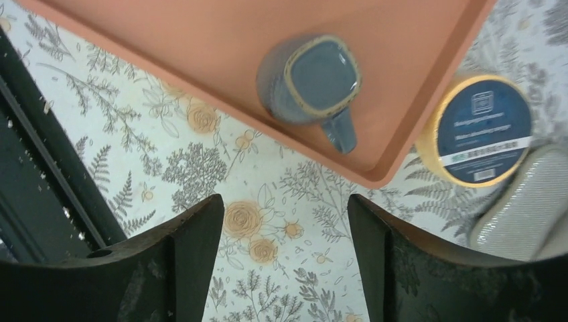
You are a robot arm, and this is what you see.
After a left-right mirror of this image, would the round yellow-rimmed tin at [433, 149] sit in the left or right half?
left

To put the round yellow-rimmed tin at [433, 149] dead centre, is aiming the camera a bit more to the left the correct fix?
no

